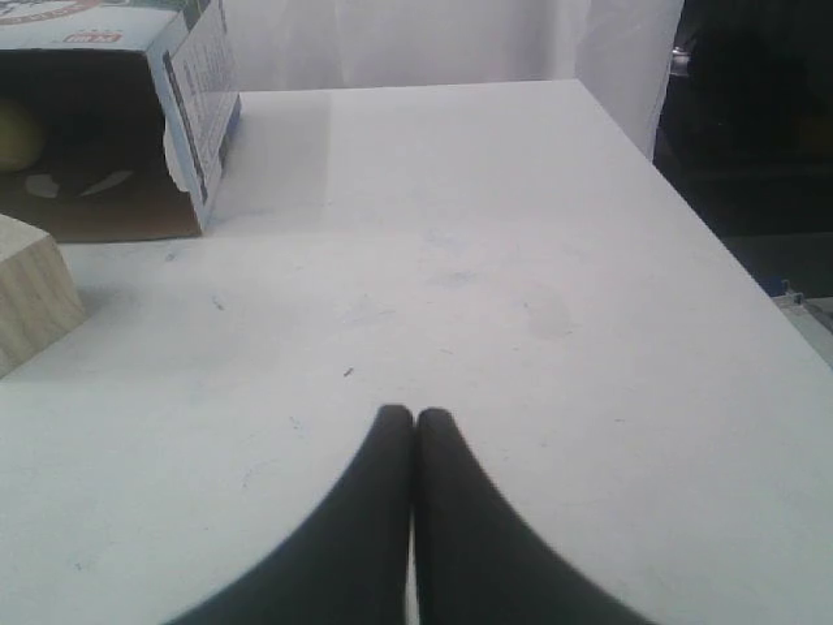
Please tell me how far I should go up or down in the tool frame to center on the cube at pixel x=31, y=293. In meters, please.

down 0.059

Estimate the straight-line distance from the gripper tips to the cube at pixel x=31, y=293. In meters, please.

0.327

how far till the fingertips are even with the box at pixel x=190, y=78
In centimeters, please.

39.4

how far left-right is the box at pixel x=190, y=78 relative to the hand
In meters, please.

left 0.158

